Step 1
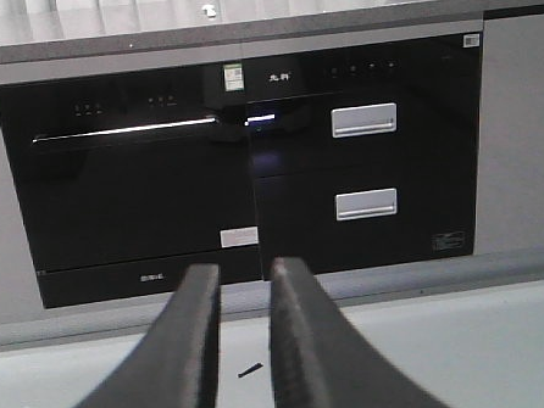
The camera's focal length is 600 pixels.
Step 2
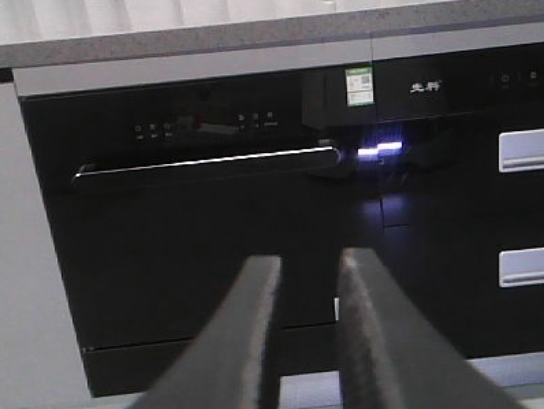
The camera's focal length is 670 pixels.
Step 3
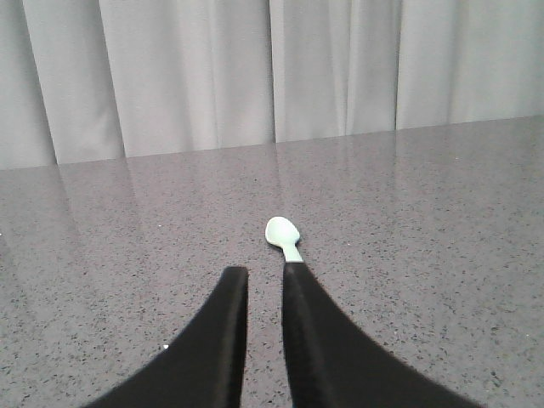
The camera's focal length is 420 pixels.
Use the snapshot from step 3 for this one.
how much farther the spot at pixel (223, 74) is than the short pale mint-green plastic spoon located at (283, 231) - 1.1 feet
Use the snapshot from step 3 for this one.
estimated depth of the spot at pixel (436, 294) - 1.1 feet
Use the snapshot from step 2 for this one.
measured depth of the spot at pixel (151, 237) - 4.1 feet
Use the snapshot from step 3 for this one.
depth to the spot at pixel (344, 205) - 1.6 feet
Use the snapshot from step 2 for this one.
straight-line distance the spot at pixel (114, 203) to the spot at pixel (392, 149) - 1.6 feet
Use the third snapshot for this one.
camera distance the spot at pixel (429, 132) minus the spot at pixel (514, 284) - 1.4 feet
